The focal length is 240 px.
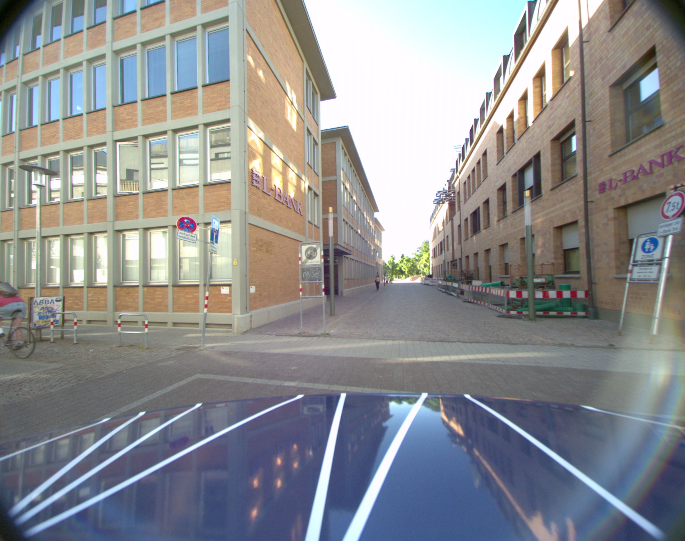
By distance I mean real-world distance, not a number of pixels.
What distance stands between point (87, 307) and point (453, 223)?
1323 inches

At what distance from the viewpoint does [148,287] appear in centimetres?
820

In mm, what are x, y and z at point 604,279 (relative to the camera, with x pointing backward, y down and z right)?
(-7696, 189, 8353)

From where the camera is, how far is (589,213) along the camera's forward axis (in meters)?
8.24

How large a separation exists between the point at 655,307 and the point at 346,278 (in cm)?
1695

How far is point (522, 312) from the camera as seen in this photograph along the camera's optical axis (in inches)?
348

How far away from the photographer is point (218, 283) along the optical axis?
302 inches

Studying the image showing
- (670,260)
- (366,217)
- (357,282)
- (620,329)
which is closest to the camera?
(670,260)

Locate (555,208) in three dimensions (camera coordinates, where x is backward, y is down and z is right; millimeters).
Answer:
(-10071, -2715, 8880)

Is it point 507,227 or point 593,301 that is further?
point 507,227

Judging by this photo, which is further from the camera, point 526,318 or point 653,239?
point 526,318

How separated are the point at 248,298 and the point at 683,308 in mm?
11130

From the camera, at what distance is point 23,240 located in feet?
31.5

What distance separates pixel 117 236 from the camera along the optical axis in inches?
338

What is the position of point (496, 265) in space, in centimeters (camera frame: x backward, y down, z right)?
(-1672, -50, 1059)

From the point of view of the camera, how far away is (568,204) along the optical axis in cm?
929

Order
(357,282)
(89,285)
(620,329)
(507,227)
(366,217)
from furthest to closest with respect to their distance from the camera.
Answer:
(366,217) → (357,282) → (507,227) → (89,285) → (620,329)

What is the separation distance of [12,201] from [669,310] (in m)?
22.8

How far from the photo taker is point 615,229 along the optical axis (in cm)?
730

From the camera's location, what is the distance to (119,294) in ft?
27.6

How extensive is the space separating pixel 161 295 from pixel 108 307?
7.51 feet

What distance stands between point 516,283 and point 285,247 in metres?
9.64

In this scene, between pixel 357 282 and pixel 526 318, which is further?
pixel 357 282
